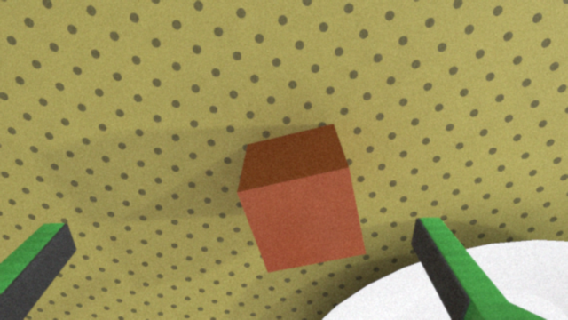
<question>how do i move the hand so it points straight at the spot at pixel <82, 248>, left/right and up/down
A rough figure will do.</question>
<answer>left: 0.11 m; down: 0.07 m</answer>
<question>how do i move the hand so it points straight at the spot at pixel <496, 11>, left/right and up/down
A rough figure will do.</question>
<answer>right: 0.10 m; up: 0.06 m</answer>
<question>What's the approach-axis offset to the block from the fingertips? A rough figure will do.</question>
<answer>approximately 0.03 m</answer>
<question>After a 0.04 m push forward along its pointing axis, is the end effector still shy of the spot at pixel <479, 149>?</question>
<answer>yes</answer>
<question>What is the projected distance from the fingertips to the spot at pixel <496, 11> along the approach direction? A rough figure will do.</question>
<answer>approximately 0.07 m</answer>
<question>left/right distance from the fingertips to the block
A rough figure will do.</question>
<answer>right: 0.02 m</answer>
